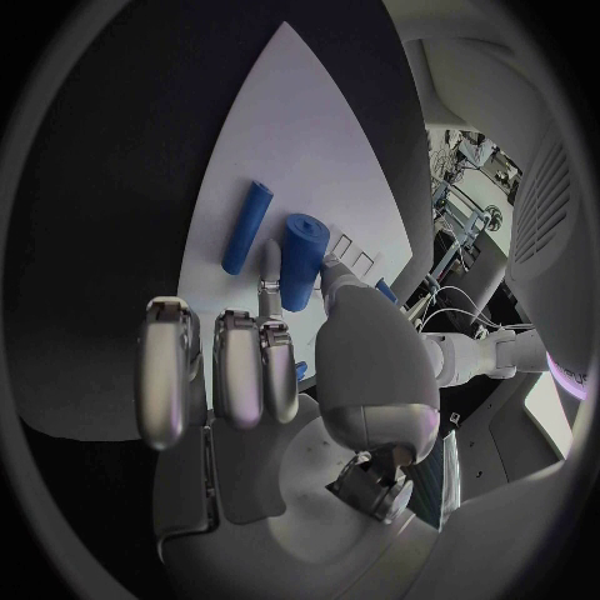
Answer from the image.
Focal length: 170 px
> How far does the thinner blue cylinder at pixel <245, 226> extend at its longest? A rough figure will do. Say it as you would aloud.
five centimetres
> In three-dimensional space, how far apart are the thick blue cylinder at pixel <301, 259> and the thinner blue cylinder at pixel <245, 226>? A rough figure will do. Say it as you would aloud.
four centimetres
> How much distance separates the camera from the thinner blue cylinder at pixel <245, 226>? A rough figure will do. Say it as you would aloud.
ten centimetres
